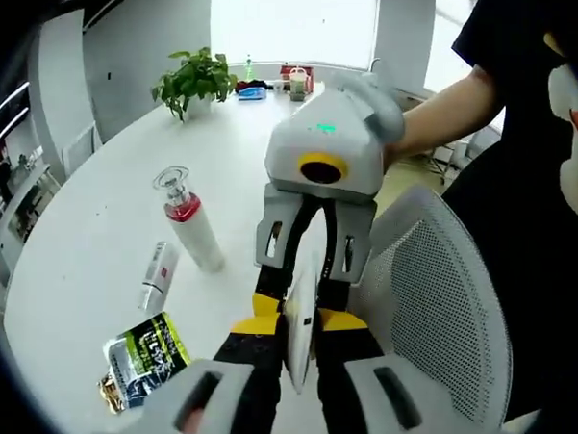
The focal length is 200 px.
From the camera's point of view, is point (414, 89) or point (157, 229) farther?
point (414, 89)

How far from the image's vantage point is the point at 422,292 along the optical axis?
0.649ft

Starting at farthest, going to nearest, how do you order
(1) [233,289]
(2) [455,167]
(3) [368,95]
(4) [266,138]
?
(2) [455,167], (4) [266,138], (1) [233,289], (3) [368,95]

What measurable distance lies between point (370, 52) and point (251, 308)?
2.477 metres

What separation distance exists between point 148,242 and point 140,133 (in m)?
0.766

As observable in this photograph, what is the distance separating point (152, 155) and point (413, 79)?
2515 mm

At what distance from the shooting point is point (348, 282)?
0.139 meters

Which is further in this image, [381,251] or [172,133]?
[172,133]

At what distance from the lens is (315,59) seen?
169.3 centimetres

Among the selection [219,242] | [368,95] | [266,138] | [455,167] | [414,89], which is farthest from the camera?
[455,167]

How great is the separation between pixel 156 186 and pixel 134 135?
92.3 cm

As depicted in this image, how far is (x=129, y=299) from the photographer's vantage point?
241 millimetres

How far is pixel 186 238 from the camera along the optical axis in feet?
0.734

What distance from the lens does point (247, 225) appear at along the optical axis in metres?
0.362

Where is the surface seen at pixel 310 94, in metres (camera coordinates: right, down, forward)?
(0.125, -0.749, 1.080)

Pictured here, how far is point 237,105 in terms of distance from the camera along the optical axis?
897 millimetres

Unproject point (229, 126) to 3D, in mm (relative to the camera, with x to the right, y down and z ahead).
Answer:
(-227, -341, 690)

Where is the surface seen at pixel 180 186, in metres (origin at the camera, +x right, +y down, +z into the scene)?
(-0.117, -0.033, 0.194)

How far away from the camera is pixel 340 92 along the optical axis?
0.105 m

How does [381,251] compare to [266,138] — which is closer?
[381,251]

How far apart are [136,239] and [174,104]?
641 mm

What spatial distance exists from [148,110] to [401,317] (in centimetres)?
327.6

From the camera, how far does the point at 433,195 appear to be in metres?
0.203
